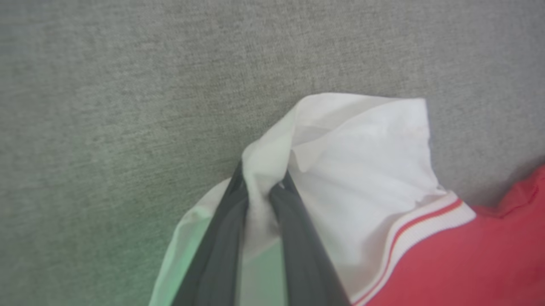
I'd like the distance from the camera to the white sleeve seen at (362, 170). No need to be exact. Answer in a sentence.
That's 10 cm.

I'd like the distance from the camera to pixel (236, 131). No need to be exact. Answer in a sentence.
That's 9 cm.

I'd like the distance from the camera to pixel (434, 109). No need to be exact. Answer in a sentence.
That's 11 cm.

